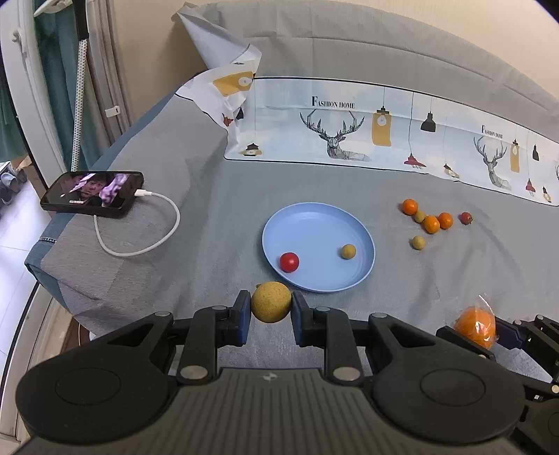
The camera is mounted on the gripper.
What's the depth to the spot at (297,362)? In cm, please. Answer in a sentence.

Relative to the camera, the spot at (297,362) sits at a depth of 32.3 centimeters.

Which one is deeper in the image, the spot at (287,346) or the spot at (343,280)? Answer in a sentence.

In this photo, of the spot at (343,280) and the spot at (287,346), the more distant one is the spot at (343,280).

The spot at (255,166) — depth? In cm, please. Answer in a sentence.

Looking through the camera, the spot at (255,166) is about 62.6 centimeters away.

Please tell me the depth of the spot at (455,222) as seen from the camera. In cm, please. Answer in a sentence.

Measured from the camera, the spot at (455,222) is 51.7 centimeters away.

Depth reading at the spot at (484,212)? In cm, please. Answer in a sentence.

The spot at (484,212) has a depth from the camera of 54.1 centimeters.

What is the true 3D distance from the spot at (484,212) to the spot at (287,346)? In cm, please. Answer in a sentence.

The distance of the spot at (484,212) from the spot at (287,346) is about 64.0 centimeters.

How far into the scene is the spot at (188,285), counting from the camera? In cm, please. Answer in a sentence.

The spot at (188,285) is at a depth of 38.0 centimeters.

